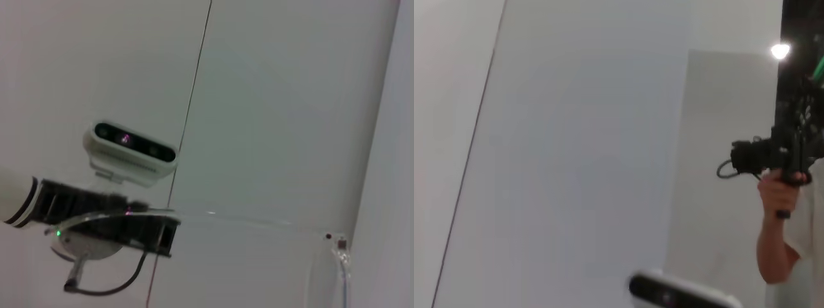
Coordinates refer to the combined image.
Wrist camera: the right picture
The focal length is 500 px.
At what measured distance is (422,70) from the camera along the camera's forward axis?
2.540 ft

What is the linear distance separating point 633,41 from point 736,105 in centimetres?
123.5

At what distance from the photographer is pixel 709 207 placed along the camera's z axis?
200.2cm

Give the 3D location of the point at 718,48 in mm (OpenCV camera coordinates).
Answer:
(454, -485, 2295)

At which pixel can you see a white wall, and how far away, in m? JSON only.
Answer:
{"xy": [577, 153], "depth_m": 0.960}

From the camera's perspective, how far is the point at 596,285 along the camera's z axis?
87.7 cm

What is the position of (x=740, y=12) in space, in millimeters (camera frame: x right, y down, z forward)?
(567, -662, 2344)

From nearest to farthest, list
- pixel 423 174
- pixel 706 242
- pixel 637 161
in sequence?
pixel 423 174
pixel 637 161
pixel 706 242

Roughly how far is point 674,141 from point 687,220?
3.539 ft

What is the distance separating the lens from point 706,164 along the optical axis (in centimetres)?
210.0

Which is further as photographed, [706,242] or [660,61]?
[706,242]

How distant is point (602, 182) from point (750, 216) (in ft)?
3.841

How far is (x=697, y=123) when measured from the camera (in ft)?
7.170

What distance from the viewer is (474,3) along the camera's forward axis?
0.938 meters

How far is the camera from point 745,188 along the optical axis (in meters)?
1.999

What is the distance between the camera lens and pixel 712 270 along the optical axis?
187.3 centimetres

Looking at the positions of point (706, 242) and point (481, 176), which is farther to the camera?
point (706, 242)

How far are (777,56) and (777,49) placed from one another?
0.039 metres
